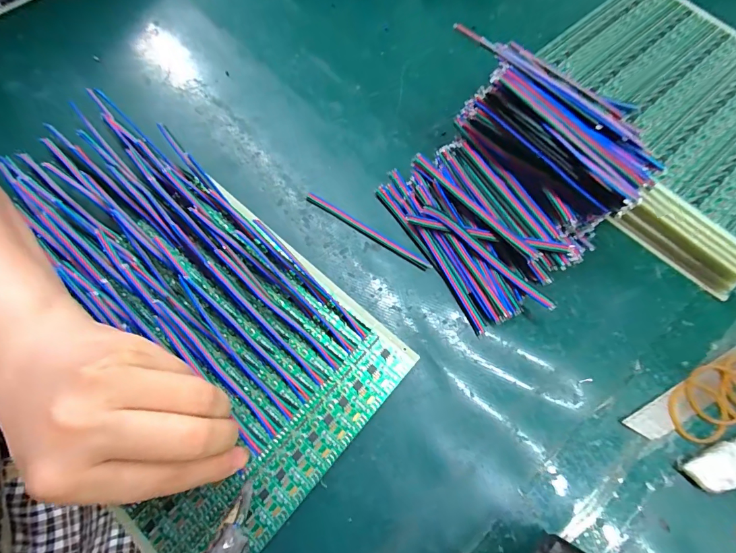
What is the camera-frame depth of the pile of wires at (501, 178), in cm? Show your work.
Opposite edges: (604, 96), (477, 335)
Physical size across the view ≈ 16.0 cm
Size in the image = √((604 − 477)² + (335 − 96)²) = 271 px
Focal length ≈ 380 px
Distance from the camera = focal length × physical size / size in the image = 380 × 16.0 / 271 = 22.4 cm
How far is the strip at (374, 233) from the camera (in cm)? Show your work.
Opposite edges: (307, 195), (428, 268)
Physical size across the view ≈ 9.5 cm
Size in the image = √((428 − 307)² + (268 − 195)²) = 141 px
Distance from the camera = focal length × physical size / size in the image = 380 × 9.5 / 141 = 25.6 cm
